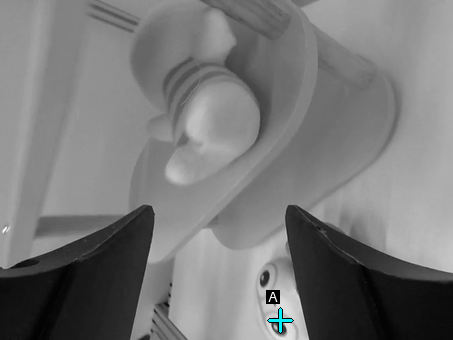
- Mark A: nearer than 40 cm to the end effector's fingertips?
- Yes.
